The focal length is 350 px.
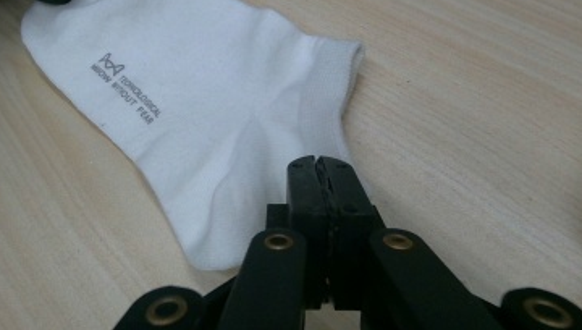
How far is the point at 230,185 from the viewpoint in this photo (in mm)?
98

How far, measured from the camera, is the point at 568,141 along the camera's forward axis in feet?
0.37

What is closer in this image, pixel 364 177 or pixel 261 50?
pixel 364 177

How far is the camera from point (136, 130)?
0.444ft

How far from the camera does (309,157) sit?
3.74 inches

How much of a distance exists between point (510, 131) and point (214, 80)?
10.8 cm

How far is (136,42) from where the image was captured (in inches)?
5.98

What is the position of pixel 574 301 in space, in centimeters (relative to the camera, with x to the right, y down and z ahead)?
(7.6, 3.7, 9.5)

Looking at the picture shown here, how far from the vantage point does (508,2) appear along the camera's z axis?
0.452 ft

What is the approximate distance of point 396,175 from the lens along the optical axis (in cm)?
11.6

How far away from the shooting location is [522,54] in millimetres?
128

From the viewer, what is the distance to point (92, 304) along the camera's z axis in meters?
0.11

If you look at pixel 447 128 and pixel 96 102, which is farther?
pixel 96 102

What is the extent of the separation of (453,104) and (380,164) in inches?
1.36

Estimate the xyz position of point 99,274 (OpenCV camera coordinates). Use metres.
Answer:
(-0.064, 0.036, 0.115)

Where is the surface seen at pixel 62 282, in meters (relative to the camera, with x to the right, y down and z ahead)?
(-0.077, 0.039, 0.116)

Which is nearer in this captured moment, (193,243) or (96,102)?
(193,243)

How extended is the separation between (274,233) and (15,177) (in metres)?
0.12

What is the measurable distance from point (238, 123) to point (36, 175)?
0.270ft

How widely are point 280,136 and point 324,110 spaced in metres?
0.02

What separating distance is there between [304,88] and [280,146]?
0.112 feet
